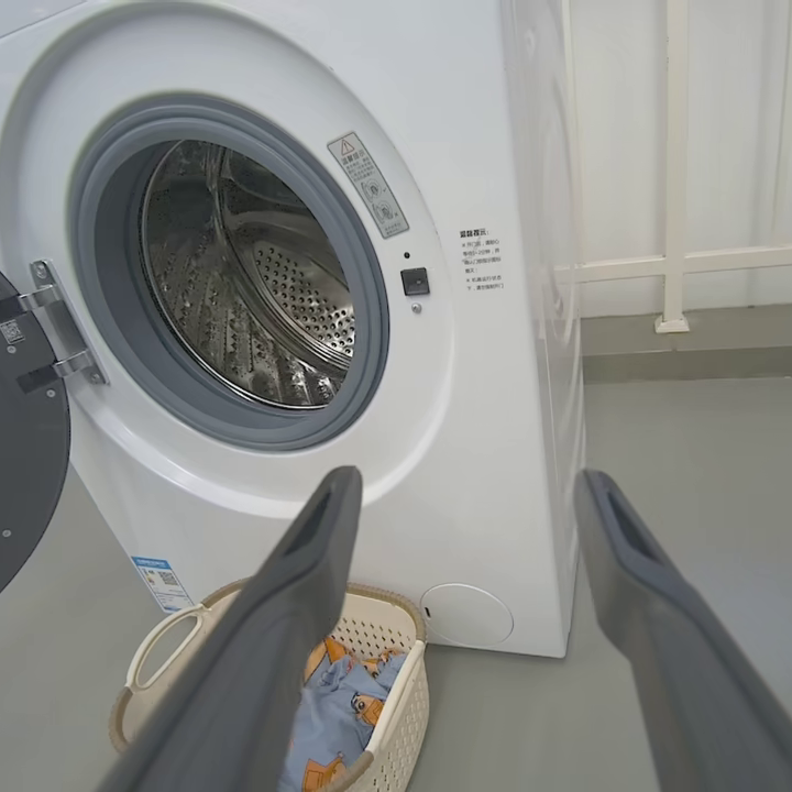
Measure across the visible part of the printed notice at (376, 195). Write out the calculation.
Actual size ≈ 8.0 cm
Opposite edges: (340, 138), (399, 232)
Size in pixels = √((399 − 340)² + (232 − 138)²) = 111 px
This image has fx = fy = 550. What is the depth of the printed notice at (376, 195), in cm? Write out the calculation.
Distance from the camera = focal length × actual size / size in pixels = 550 × 8.0 / 111 = 39.6 cm
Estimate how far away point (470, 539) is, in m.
0.54
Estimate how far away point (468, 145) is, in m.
0.37
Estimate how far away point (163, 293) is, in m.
0.61
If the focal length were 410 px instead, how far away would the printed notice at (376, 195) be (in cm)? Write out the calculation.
Distance from the camera = focal length × actual size / size in pixels = 410 × 8.0 / 111 = 29.5 cm
